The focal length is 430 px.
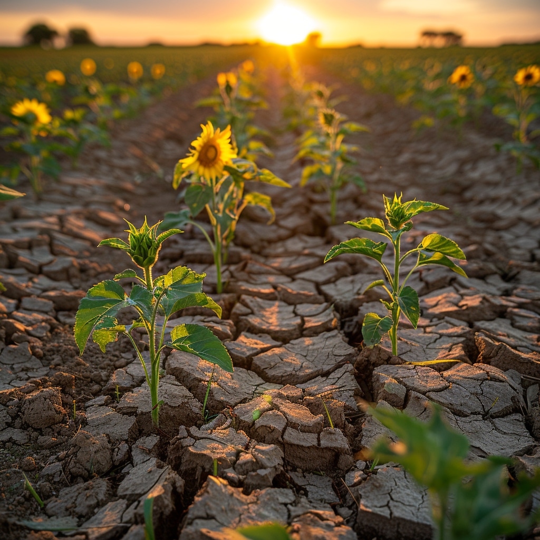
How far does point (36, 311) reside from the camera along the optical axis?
9.29ft

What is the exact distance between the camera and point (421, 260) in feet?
7.07

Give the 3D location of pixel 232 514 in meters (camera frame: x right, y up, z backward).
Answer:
(-0.12, -0.80, -1.42)

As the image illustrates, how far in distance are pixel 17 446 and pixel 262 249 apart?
255cm

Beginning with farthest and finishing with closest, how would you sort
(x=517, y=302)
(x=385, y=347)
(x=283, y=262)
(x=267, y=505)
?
(x=283, y=262) → (x=517, y=302) → (x=385, y=347) → (x=267, y=505)

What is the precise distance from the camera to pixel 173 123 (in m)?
9.41

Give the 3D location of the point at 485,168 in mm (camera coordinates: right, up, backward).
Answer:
(2881, 1358, -5816)

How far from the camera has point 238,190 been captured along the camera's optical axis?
3.22m

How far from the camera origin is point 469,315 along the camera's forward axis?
110 inches

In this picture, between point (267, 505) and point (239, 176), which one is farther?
point (239, 176)

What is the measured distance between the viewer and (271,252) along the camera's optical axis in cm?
392

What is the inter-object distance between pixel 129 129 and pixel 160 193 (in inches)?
143

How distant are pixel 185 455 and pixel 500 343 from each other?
68.4 inches

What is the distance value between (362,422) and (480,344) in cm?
94

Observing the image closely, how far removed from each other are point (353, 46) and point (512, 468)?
65.2 m

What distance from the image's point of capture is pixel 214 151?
2.72 metres

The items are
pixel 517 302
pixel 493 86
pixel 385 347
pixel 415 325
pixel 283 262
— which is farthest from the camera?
pixel 493 86

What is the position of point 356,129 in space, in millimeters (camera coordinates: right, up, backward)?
(830, 1353, -4188)

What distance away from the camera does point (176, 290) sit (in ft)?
5.76

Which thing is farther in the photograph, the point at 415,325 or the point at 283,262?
the point at 283,262

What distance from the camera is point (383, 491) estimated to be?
158 centimetres

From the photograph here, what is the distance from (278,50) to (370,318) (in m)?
60.1

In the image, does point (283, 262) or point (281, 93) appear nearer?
point (283, 262)
